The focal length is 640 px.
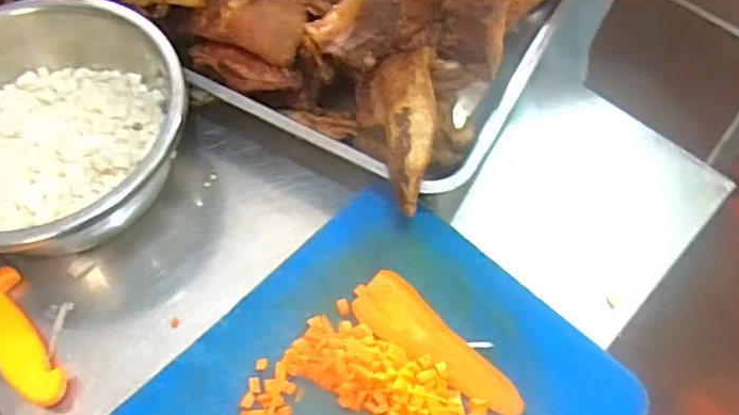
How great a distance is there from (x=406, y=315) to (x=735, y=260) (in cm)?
119.0

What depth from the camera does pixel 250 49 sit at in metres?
0.581

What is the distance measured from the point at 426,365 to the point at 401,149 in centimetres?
17.4

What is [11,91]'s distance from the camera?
24.15 inches

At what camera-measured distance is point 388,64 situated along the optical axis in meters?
0.565

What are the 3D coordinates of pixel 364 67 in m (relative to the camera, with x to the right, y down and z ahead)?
(-0.005, -0.118, 0.539)

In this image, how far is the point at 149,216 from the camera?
0.613 m

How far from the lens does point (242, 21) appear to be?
1.901 ft

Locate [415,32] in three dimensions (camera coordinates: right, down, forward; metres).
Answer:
(0.040, -0.153, 0.562)

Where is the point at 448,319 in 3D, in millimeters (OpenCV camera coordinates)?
(67, 95, 538)

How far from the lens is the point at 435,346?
0.522 metres

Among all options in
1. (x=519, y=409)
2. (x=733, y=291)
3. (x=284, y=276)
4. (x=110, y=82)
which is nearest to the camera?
(x=519, y=409)

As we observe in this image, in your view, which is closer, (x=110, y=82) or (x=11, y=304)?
(x=11, y=304)

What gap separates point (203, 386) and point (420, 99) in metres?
0.290

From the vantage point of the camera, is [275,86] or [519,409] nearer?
[519,409]

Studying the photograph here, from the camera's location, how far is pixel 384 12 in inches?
20.80

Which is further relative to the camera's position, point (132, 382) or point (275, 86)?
point (275, 86)

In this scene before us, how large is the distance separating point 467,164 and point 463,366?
175 millimetres

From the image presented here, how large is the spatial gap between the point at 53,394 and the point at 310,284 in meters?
0.222

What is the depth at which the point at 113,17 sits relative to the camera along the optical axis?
576mm

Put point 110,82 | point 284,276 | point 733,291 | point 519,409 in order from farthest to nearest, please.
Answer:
point 733,291
point 110,82
point 284,276
point 519,409

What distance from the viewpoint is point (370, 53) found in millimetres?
537

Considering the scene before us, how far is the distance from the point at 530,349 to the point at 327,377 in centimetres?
16.5
